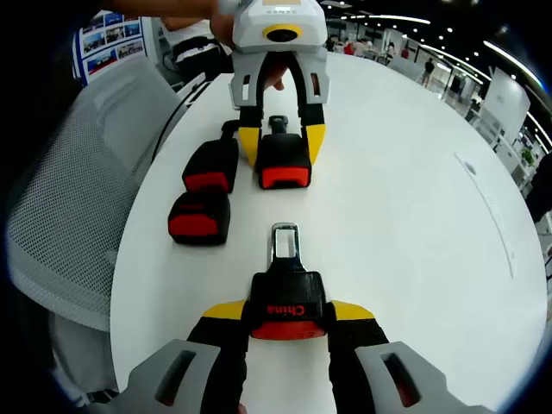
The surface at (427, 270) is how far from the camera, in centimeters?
13.3
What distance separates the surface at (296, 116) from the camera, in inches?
11.0
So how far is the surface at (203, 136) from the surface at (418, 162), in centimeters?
34.3
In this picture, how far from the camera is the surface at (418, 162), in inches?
8.7
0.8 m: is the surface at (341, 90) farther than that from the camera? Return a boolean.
False
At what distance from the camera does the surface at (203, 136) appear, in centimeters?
25.1
